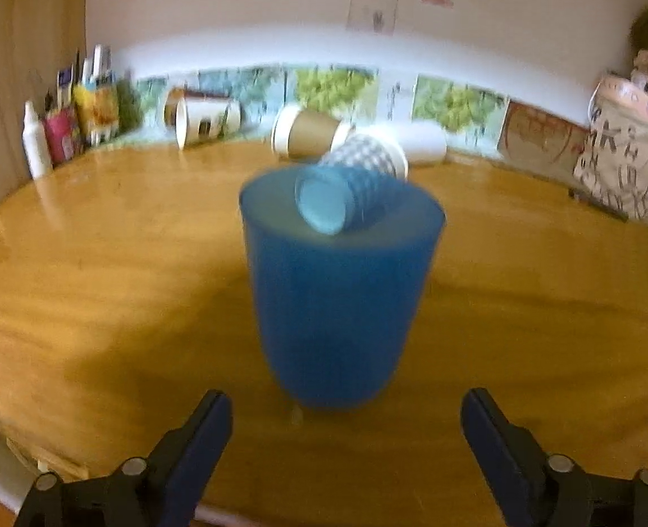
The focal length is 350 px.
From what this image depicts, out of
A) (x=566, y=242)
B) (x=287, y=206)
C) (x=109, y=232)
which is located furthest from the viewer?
(x=566, y=242)

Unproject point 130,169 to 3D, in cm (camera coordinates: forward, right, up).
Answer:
(40.2, -25.9, 13.0)

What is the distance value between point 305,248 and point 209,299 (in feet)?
0.47

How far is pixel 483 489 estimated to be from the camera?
0.401 ft

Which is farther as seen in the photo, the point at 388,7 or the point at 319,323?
the point at 388,7

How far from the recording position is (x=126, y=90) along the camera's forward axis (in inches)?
20.94

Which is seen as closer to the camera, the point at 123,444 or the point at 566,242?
the point at 123,444

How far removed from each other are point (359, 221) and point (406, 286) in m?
0.03

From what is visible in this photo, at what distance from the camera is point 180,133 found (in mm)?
453

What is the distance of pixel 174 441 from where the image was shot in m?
0.08

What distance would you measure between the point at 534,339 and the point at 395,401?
4.41 inches

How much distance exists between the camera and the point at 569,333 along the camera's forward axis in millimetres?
201

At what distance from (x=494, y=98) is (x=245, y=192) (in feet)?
1.71

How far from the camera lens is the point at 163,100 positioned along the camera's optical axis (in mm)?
479

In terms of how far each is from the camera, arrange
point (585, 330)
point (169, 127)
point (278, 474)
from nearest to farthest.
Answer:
point (278, 474)
point (585, 330)
point (169, 127)

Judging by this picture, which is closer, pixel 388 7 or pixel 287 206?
pixel 287 206

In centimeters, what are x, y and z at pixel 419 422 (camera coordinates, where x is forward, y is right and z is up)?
(15.3, 4.6, -7.7)

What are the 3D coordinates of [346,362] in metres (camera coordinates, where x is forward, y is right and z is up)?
(0.127, 0.008, -0.037)

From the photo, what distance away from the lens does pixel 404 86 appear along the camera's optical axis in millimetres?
489

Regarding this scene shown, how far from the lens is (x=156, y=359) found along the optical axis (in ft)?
0.58

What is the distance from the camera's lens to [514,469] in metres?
0.07

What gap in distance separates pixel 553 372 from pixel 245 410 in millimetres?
184

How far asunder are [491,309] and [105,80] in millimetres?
661
